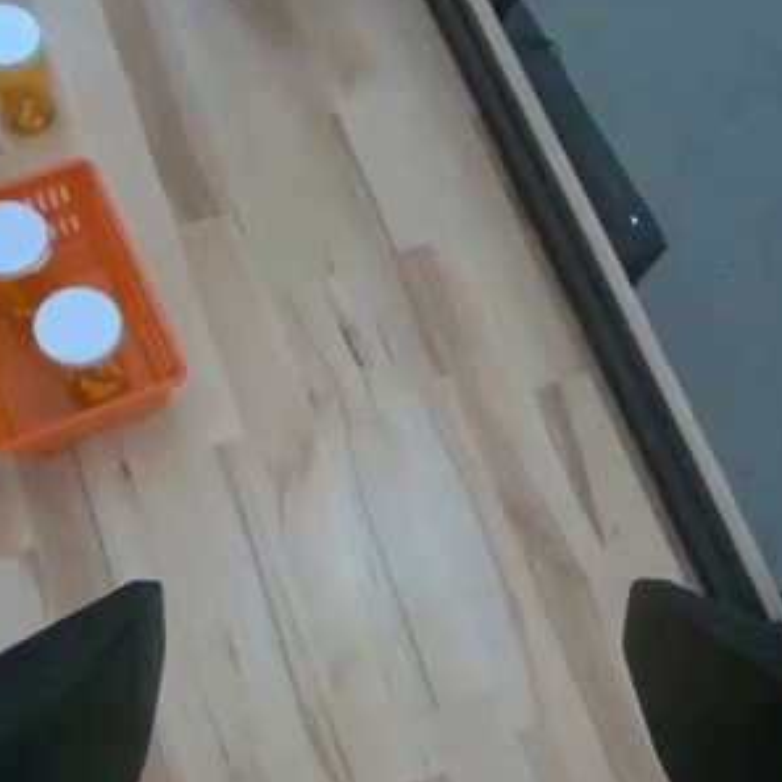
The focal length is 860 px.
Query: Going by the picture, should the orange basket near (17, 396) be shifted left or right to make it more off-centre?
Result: left
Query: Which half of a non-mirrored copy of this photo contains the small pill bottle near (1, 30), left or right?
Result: left
